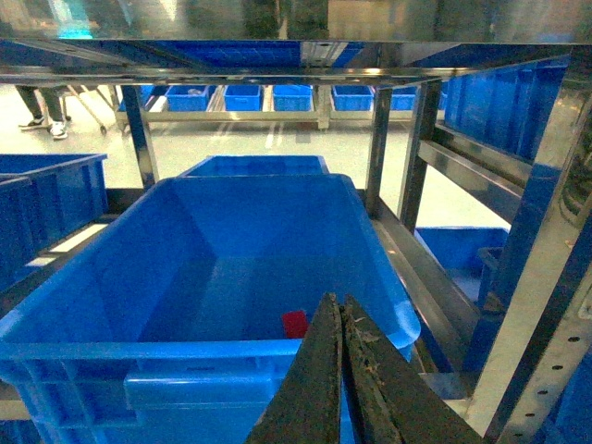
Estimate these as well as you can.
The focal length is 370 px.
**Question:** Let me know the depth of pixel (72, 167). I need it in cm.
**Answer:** 91.6 cm

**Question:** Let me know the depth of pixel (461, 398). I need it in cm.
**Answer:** 43.2 cm

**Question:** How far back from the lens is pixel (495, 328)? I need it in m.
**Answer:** 0.387 m

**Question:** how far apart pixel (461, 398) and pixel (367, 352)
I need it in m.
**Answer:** 0.429 m

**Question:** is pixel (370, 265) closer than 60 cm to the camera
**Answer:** Yes

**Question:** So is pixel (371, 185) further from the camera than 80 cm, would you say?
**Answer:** Yes

